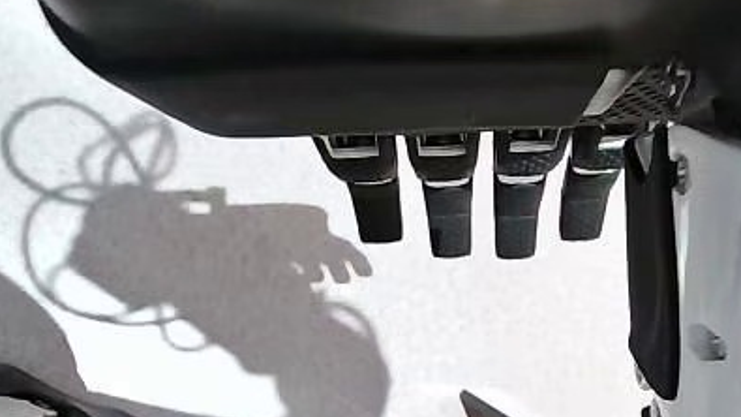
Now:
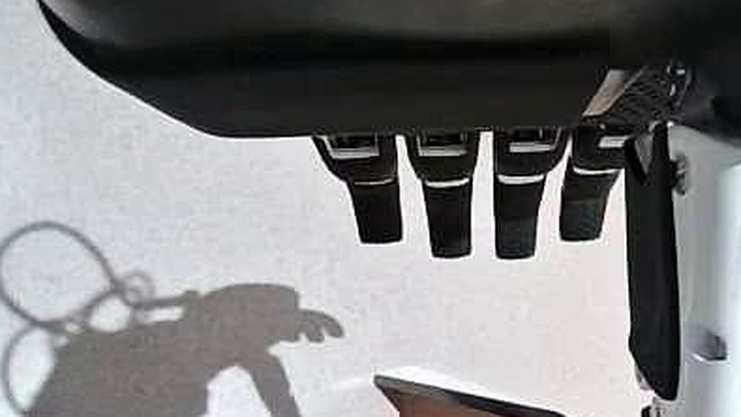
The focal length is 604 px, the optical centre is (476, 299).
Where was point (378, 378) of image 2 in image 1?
[464, 394]
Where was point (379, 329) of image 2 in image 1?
[482, 344]
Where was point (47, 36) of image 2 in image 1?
out of view
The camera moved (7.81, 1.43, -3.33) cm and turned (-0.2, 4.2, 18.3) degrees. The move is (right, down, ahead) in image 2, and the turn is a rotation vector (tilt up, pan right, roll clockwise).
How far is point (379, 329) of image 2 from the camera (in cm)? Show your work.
In image 1: (482, 344)
Lens distortion: small
Without the rotation = (482, 344) rotated by (0.2, -4.2, -18.3) degrees = (452, 345)
Shift in x = 452 - 379 = 73 px
Pixels from centre = 452 - 476 = -24 px
Depth = (focal length * move right - pixels from centre * move ahead) / shift = (604 * 7.81 - (-24) * (-3.33)) / 73 = (4717.24 - 79.92) / 73 = 4637.32 / 73 = 63.5 cm
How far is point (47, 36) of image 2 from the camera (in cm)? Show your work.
In image 1: out of view, so can't triangulate
Depth by eye: about 54.0 cm
